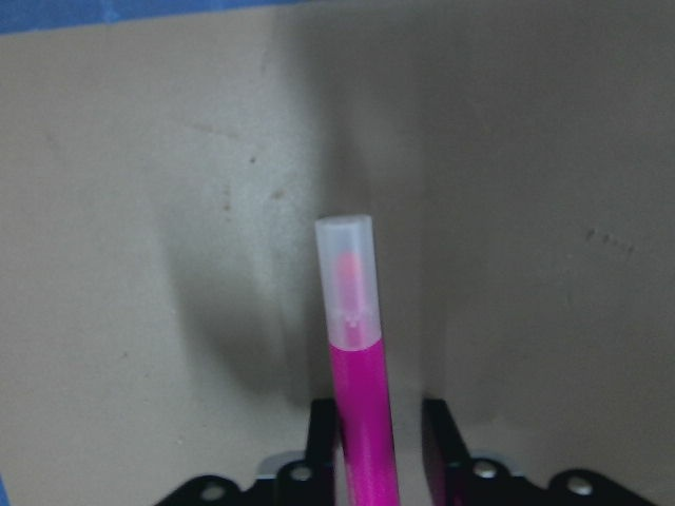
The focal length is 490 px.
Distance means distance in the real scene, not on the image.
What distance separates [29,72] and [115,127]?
26 millimetres

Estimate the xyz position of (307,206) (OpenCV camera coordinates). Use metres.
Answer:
(-0.009, -0.014, 0.138)

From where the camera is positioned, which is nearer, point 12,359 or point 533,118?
point 533,118

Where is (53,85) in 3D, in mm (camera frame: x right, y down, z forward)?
(-77, -45, 131)

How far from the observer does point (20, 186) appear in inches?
5.43

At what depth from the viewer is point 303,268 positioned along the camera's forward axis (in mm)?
143

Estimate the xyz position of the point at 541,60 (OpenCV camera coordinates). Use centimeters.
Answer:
(5.3, -5.1, 12.8)

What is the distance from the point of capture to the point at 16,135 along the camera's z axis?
0.134 m

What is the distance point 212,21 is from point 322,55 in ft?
0.096

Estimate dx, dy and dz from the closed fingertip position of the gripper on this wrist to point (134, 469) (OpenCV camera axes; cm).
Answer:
(-8.1, 1.4, 0.1)

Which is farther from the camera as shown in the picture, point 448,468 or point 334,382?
point 334,382

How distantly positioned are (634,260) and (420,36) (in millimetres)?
88

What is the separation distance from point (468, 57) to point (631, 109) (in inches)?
1.81

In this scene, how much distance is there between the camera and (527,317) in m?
0.146

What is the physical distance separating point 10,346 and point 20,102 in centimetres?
7.4

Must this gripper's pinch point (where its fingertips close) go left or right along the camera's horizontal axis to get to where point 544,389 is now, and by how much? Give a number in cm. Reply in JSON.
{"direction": "right", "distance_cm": 5.1}

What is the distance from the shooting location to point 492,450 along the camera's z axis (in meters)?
0.158

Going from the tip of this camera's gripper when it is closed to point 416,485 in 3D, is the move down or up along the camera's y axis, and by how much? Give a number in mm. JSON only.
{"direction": "down", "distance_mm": 19}

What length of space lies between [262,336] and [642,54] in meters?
0.130

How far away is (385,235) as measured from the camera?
5.52 inches

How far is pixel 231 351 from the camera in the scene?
0.492ft

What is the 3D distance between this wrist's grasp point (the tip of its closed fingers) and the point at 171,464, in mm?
69

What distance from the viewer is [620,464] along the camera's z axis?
0.158m

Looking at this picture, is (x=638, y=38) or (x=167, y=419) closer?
(x=638, y=38)

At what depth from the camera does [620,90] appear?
12.9cm
